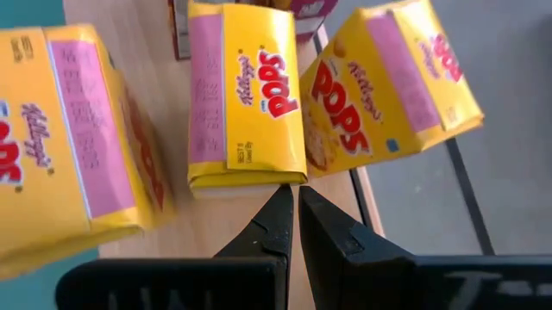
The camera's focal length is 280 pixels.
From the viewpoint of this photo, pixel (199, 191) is 10.2 cm away.
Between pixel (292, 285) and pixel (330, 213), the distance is 15.5 cm.
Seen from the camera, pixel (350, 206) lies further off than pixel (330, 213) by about 15.6 cm.
